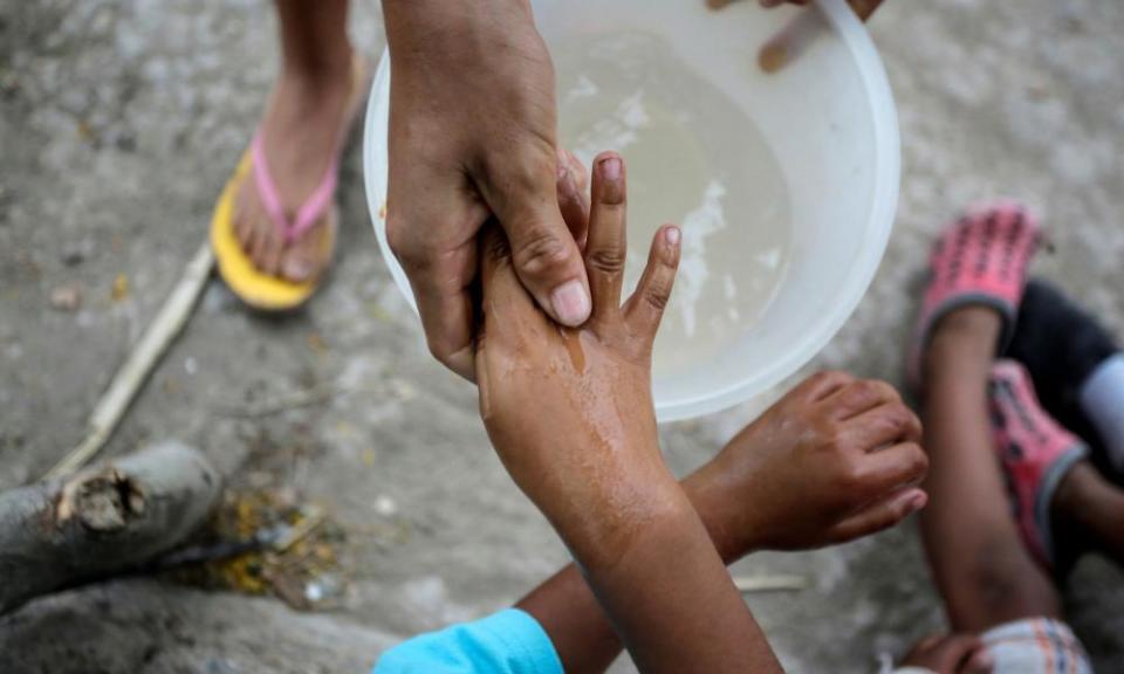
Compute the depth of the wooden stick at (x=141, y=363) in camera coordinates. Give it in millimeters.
Looks like 895 mm.
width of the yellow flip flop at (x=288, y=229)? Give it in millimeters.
About 92 mm across.
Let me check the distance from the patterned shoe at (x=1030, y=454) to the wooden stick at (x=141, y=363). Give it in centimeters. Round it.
Just about 65 cm.
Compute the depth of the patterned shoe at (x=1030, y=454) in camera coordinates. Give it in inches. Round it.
I'd say 36 in.
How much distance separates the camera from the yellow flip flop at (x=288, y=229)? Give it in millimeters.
The yellow flip flop at (x=288, y=229) sits about 920 mm away.
